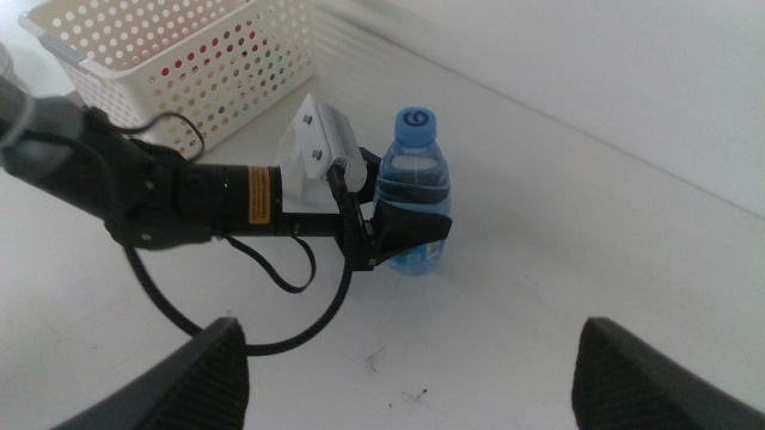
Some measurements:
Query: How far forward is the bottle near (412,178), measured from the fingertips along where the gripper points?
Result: roughly 31.1 cm
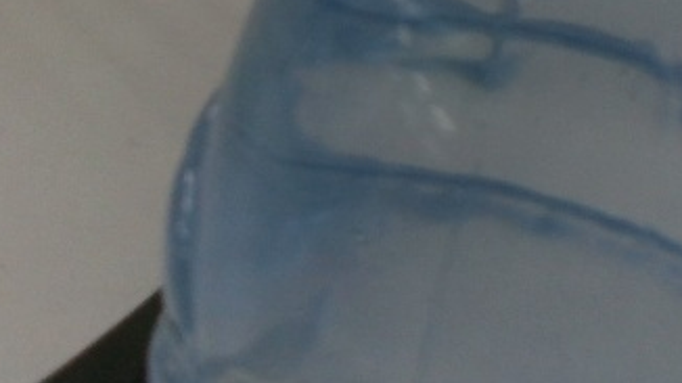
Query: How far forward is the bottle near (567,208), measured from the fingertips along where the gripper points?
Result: roughly 11.6 cm
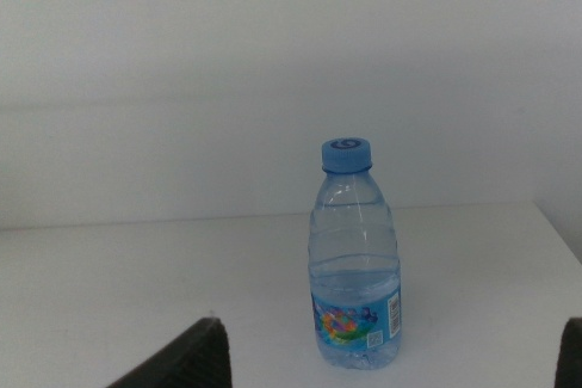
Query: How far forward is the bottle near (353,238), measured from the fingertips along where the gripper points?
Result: roughly 22.9 cm
